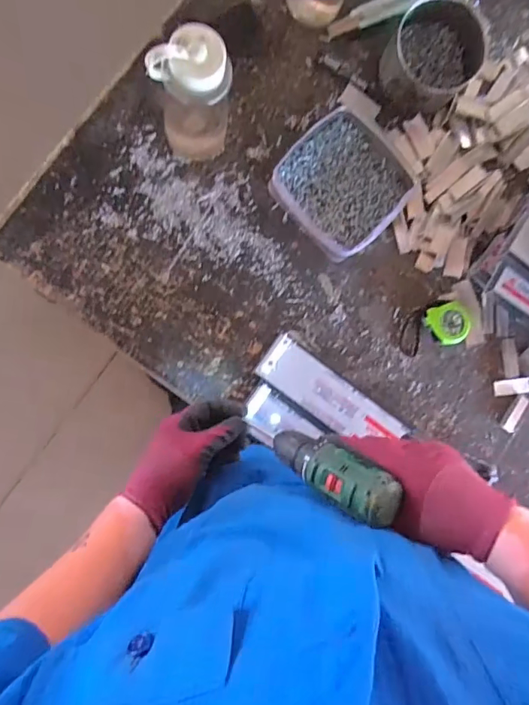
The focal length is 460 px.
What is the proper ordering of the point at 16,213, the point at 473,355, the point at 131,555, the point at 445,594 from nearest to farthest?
the point at 445,594
the point at 131,555
the point at 16,213
the point at 473,355

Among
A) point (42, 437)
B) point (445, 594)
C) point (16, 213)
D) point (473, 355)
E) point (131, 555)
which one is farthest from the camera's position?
point (42, 437)

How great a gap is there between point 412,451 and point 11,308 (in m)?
1.035

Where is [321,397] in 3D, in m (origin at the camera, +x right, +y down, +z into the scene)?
(0.088, 0.069, 0.711)

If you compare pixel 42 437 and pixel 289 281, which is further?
pixel 42 437

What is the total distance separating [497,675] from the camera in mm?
263

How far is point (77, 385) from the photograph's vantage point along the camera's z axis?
50.58 inches

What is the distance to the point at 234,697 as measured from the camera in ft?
0.711

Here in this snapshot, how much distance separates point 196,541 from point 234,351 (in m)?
0.365

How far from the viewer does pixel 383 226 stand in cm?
73.1

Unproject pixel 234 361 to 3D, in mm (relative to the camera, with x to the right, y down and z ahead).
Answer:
(-48, 15, 730)

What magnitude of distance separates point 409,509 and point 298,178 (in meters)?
0.534

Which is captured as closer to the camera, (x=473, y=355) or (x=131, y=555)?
(x=131, y=555)

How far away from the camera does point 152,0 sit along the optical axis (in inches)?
67.02

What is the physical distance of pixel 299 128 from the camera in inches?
30.15

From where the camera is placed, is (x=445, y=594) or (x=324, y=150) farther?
(x=324, y=150)

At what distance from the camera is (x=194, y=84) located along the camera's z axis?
1.840ft

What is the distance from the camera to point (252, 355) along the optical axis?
733 mm

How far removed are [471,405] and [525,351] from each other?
0.448 feet

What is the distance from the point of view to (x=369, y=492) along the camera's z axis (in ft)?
1.352

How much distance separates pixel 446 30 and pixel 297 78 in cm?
24.9

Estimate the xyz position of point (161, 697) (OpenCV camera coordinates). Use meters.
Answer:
(-0.052, 0.175, 0.234)
